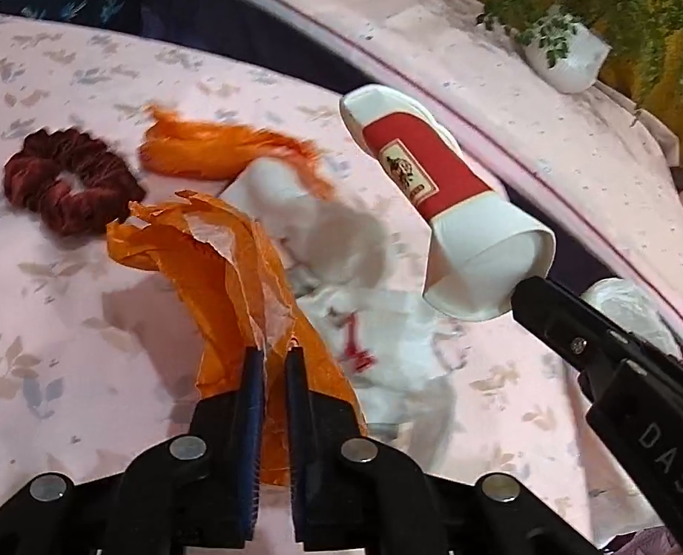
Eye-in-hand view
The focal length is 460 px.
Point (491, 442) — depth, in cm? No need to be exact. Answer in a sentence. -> The distance between the lens and point (491, 442) is 28 cm.
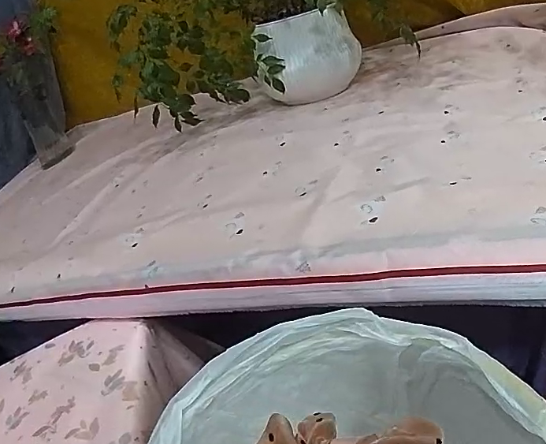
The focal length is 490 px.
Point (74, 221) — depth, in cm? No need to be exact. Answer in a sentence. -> The distance between the lens and point (74, 221) is 65 cm.
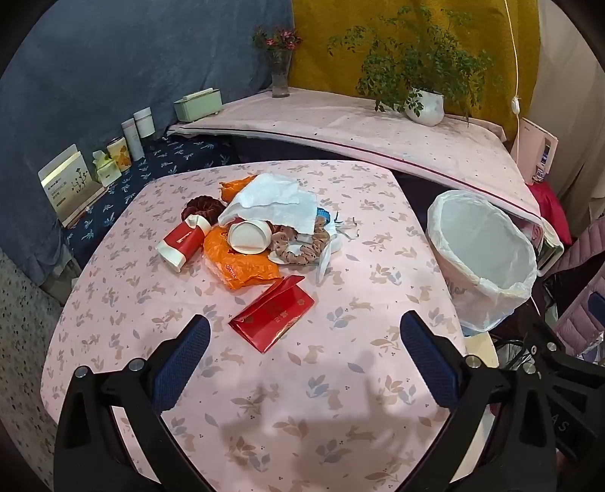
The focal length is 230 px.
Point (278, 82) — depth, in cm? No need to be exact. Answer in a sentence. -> The distance between the lens and point (278, 82) is 102 cm.
